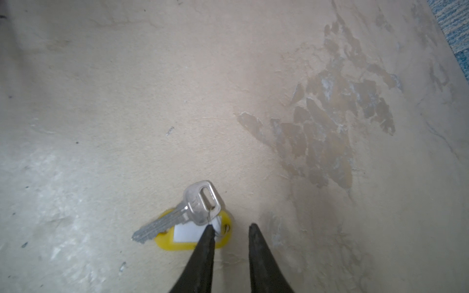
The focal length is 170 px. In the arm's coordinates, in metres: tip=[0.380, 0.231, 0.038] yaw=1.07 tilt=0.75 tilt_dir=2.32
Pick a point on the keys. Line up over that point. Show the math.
Keys: pixel (200, 204)
Spot straight below the gripper: (222, 230)
Gap right in the picture ≈ -0.016 m
Gap up in the picture ≈ 0.016 m
Picture right, in the arm's axes = (cos(yaw), sin(yaw)) = (cos(1.07), sin(1.07)) = (0.480, 0.877)
Picture up, in the arm's axes = (-sin(yaw), cos(yaw)) = (-0.877, 0.480)
Move = gap right × picture right + gap up × picture up = -0.016 × (0.480, 0.877) + 0.016 × (-0.877, 0.480) = (-0.022, -0.006) m
New position = tip + move = (0.380, 0.231) + (-0.022, -0.006) = (0.358, 0.225) m
Length of the move = √((-0.022)² + (-0.006)²) = 0.023 m
Lined up before the move (within 0.02 m)? 0.023 ≥ 0.02, so no
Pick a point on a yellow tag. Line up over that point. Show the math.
Yellow tag: pixel (167, 243)
Spot straight below the gripper: (222, 230)
Gap right in the picture ≈ -0.035 m
Gap up in the picture ≈ -0.004 m
Picture right, in the arm's axes = (cos(yaw), sin(yaw)) = (cos(1.07), sin(1.07)) = (0.480, 0.877)
Picture up, in the arm's axes = (-sin(yaw), cos(yaw)) = (-0.877, 0.480)
Move = gap right × picture right + gap up × picture up = -0.035 × (0.480, 0.877) + (-0.004) × (-0.877, 0.480) = (-0.013, -0.033) m
New position = tip + move = (0.380, 0.231) + (-0.013, -0.033) = (0.367, 0.198) m
Length of the move = √((-0.013)² + (-0.033)²) = 0.035 m
Lined up before the move (within 0.02 m)? 0.035 ≥ 0.02, so no
